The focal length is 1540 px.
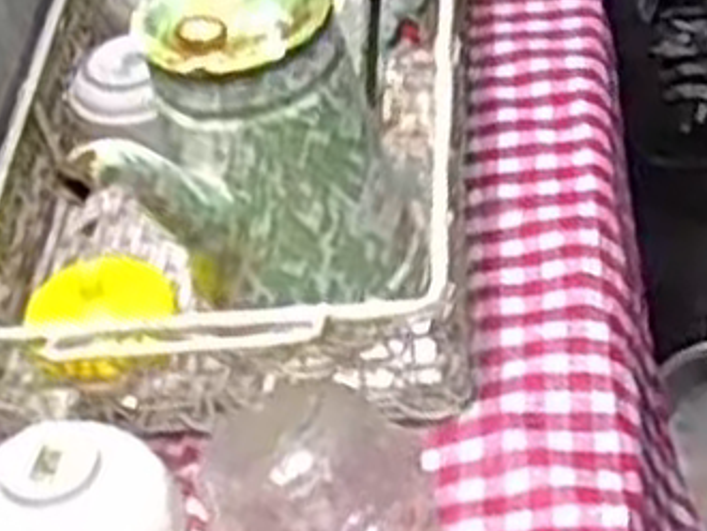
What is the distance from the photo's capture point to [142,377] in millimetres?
776

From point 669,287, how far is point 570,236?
0.528 meters

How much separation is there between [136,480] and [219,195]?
142mm

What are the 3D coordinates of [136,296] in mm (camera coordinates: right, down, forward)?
(-113, 16, 817)

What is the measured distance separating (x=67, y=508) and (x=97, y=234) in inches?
9.93

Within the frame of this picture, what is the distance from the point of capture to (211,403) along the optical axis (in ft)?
2.570

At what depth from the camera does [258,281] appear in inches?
30.55

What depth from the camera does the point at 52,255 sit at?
2.924ft

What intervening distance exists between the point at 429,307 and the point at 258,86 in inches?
5.18

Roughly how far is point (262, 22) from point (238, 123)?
1.95 inches

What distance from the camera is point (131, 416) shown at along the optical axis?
30.99 inches

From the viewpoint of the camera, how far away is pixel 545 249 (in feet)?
2.748

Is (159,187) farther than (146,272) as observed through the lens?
No

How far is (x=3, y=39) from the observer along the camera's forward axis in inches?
35.38

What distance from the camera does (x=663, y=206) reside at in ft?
4.128

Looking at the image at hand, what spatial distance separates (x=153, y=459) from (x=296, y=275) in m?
0.114

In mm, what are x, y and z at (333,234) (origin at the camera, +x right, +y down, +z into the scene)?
(-10, -15, 766)

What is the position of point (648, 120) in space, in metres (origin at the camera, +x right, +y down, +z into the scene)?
(0.229, -0.113, 1.183)

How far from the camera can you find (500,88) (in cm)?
94.7
